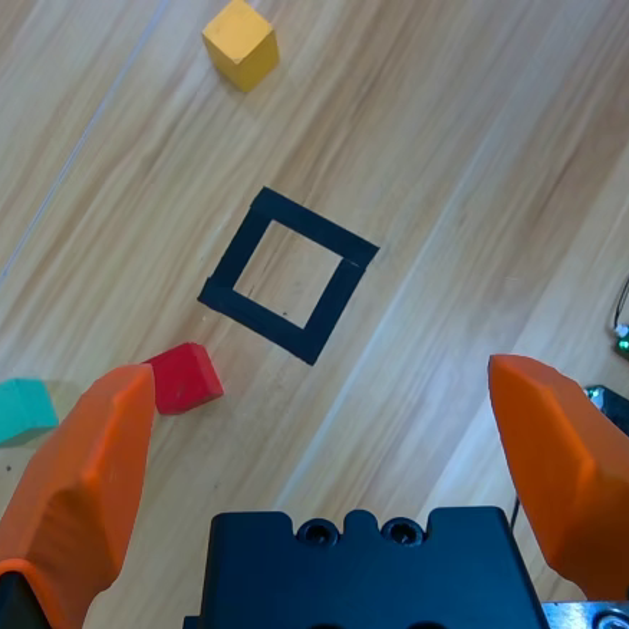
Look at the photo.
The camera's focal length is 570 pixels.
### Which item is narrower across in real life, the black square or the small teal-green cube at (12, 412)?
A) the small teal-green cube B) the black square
A) the small teal-green cube

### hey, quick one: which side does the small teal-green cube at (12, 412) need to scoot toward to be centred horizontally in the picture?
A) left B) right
B) right

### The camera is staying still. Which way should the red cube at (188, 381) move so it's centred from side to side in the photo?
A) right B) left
A) right

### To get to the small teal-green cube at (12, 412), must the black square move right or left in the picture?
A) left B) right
A) left

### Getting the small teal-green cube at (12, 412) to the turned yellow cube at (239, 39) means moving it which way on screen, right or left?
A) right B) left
A) right

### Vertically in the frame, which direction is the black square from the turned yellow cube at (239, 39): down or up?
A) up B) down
B) down

